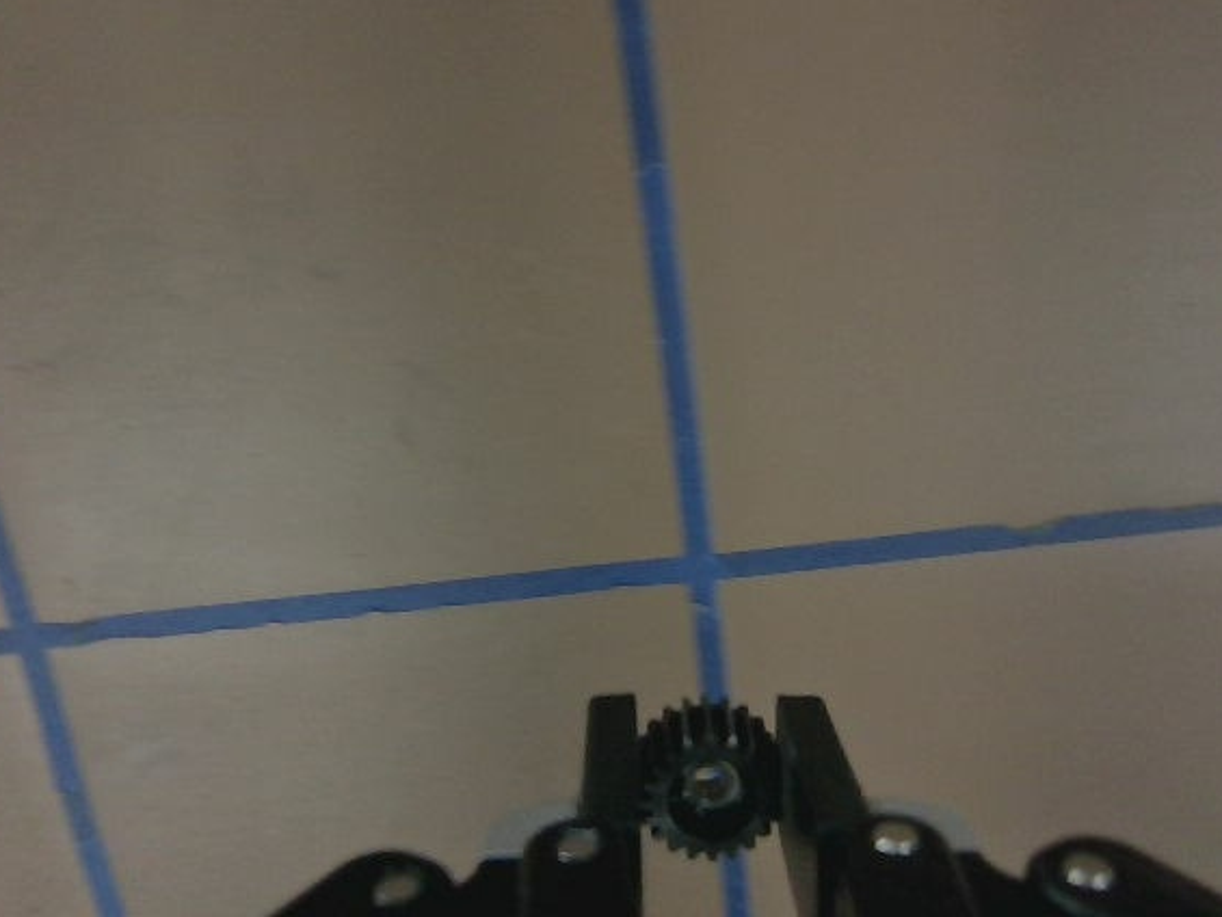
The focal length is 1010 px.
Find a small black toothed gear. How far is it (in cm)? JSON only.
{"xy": [710, 764], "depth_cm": 13.8}
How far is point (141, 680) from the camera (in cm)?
35.8
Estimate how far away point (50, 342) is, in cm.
32.6
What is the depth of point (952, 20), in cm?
30.5
